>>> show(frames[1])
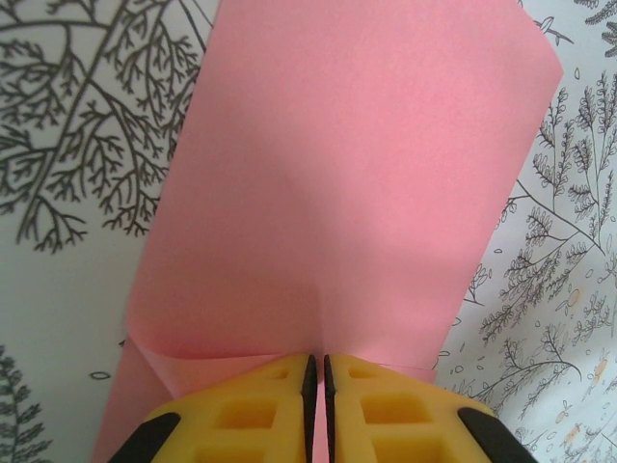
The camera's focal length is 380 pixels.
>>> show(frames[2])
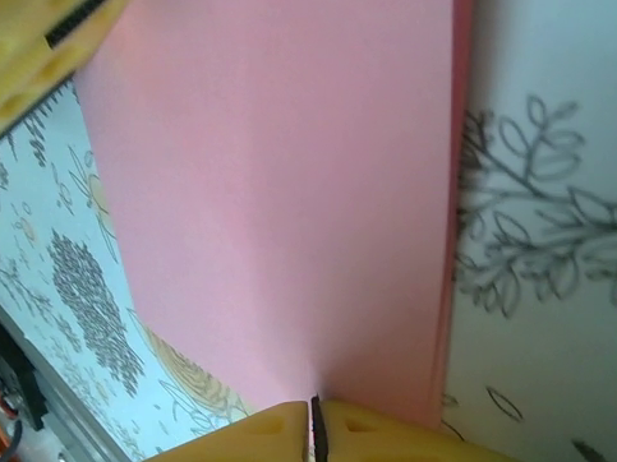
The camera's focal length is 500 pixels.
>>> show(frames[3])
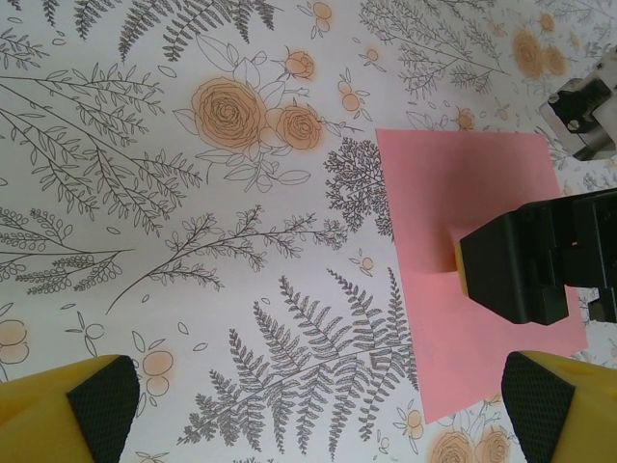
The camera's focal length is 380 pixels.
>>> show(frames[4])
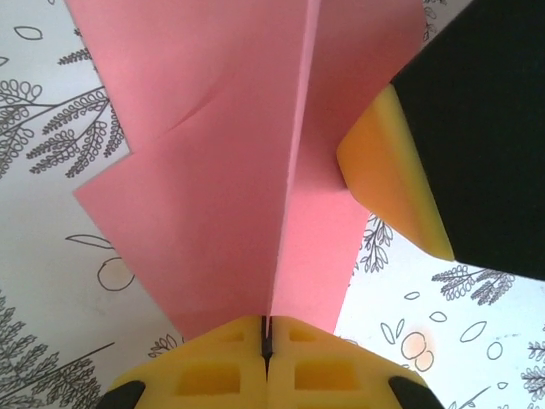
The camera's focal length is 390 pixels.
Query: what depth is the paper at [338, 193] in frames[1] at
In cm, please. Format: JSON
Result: {"estimate_cm": 8}
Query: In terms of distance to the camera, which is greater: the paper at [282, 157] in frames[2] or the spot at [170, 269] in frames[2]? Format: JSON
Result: {"estimate": "spot at [170, 269] in frames[2]"}
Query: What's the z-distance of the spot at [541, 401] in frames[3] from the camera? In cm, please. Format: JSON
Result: {"estimate_cm": 8}
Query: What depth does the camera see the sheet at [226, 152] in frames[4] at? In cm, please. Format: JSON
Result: {"estimate_cm": 10}
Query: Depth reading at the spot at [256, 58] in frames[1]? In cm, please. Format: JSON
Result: {"estimate_cm": 6}
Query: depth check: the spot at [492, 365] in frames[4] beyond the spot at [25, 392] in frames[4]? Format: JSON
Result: {"estimate": true}
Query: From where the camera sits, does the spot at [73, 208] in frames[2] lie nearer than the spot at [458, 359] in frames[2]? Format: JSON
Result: {"estimate": false}
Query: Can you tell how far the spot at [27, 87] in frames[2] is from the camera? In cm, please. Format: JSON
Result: {"estimate_cm": 9}
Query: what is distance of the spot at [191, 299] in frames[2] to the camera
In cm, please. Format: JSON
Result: {"estimate_cm": 11}
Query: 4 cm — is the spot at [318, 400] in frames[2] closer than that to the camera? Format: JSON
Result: {"estimate": false}
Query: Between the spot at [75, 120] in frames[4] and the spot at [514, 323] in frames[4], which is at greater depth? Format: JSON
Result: {"estimate": "spot at [514, 323] in frames[4]"}
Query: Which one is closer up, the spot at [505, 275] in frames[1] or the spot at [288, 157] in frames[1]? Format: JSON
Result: {"estimate": "spot at [288, 157] in frames[1]"}
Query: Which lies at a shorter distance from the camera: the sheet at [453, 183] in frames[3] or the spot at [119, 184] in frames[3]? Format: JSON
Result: {"estimate": "spot at [119, 184] in frames[3]"}
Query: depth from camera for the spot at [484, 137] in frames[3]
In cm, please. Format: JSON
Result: {"estimate_cm": 29}
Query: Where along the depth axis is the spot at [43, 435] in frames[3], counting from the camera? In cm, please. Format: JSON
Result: {"estimate_cm": 6}
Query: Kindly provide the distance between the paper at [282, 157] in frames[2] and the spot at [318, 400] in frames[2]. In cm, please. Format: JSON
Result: {"estimate_cm": 5}
